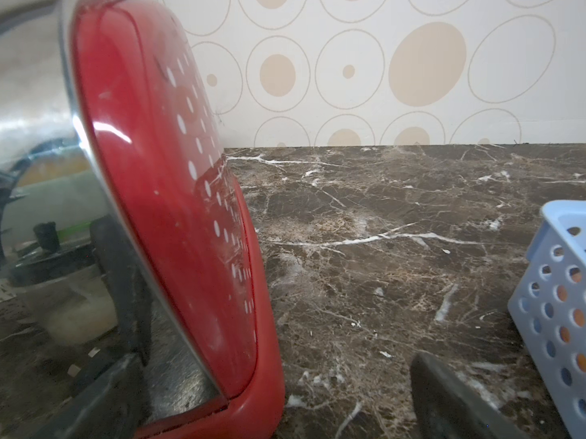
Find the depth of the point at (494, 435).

6.5 centimetres

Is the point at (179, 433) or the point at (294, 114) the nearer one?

The point at (179, 433)

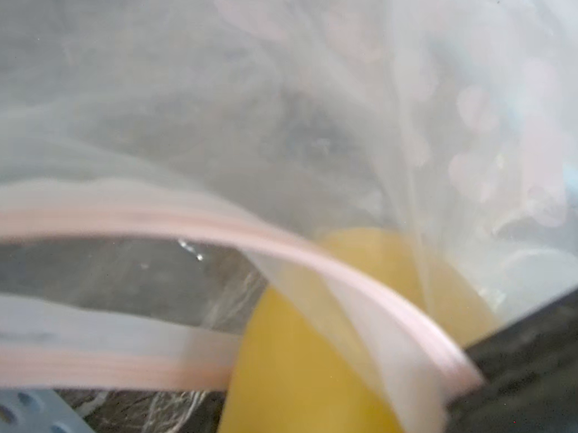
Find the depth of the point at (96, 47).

19.2 centimetres

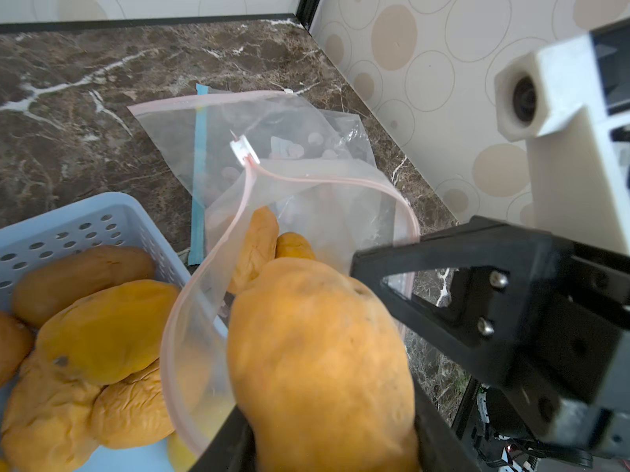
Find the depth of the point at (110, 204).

22.5 centimetres

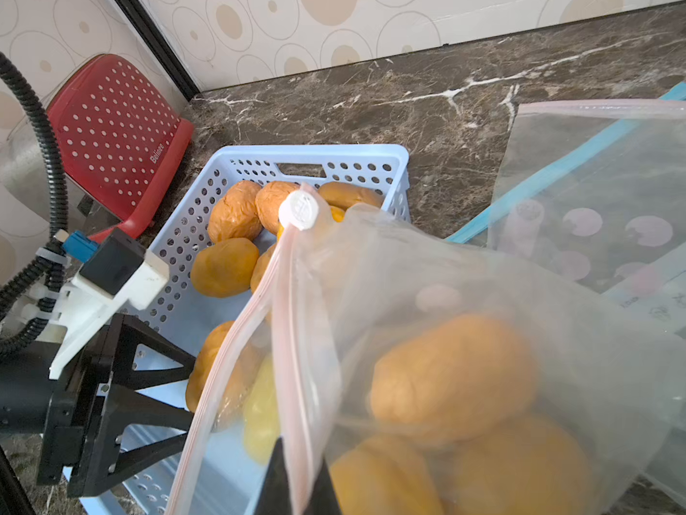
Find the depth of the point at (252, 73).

69.6 centimetres

